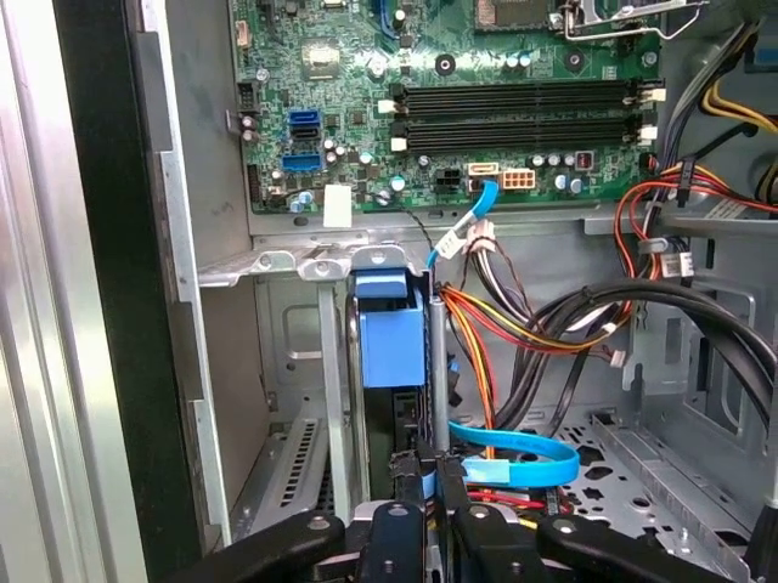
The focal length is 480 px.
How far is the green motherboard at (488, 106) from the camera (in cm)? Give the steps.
Real size: about 23.9 cm
Opposite edges: (238, 106), (653, 106)
Apparent size = 653 - 238 = 415 px
Distance from the camera = focal length * real size / apparent size = 480 * 23.9 / 415 = 27.6 cm
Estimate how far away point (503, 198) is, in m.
0.288
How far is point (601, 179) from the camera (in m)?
0.288
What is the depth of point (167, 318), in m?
0.141
